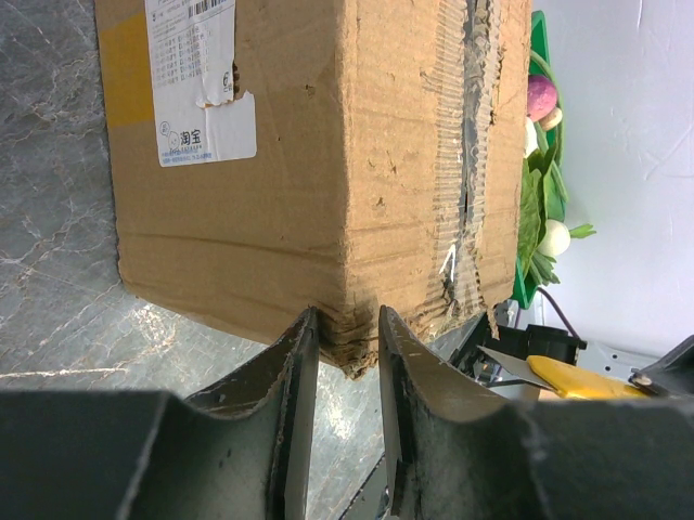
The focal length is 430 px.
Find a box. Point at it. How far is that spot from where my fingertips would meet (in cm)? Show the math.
Where the fingertips would meet: at (347, 316), depth ≈ 14.9 cm
Box: at (295, 170), depth ≈ 13.8 cm
Ahead = object depth - fingertip depth = 13.8 - 14.9 = -1.1 cm
Right of the fingertips ≈ -1.7 cm
Down from the fingertips ≈ -4.9 cm
Distance = sqrt(ahead^2 + right^2 + down^2) = sqrt((-1.1)^2 + (-1.7)^2 + (-4.9)^2) = 5.3 cm
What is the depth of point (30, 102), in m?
0.21
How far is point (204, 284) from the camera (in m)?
0.19
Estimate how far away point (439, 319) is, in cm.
18.4
